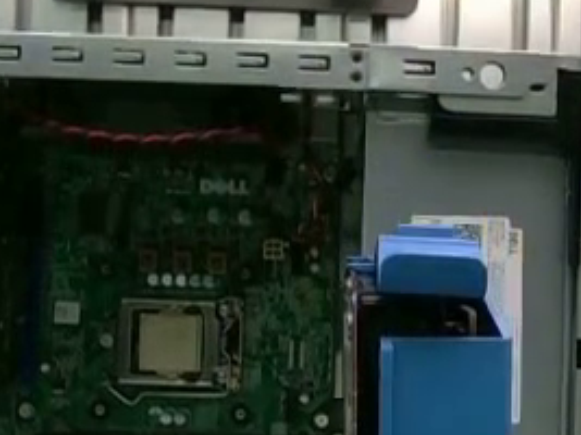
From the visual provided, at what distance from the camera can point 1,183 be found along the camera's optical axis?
0.422 metres

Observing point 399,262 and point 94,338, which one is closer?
point 399,262

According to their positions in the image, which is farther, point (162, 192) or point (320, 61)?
point (162, 192)

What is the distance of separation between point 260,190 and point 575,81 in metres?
0.200

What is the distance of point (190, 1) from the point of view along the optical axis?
48.0 centimetres

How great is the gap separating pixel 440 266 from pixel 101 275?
1.172 ft

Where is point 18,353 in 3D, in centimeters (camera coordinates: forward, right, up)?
(44.8, -13.7, -6.9)

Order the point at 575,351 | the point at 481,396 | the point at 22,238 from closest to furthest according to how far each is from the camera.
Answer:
1. the point at 481,396
2. the point at 575,351
3. the point at 22,238

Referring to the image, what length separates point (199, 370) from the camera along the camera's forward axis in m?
0.459

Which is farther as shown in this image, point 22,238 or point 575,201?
point 22,238

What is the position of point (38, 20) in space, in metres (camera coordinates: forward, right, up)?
(0.492, -0.140, 0.110)

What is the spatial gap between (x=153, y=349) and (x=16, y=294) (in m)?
0.074

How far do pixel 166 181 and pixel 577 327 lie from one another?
241 mm

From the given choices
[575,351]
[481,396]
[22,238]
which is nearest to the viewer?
[481,396]

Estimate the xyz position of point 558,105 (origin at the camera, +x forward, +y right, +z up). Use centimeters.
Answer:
(31.0, 9.9, 4.1)

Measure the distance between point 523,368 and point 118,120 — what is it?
0.177m

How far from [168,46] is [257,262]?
174 millimetres

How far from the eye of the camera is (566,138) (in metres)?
0.314

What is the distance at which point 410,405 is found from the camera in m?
0.127

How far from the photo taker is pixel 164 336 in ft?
1.513

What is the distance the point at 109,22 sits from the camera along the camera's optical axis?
0.488 meters

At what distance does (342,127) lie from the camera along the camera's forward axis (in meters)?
0.457

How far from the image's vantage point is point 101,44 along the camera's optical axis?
313 mm
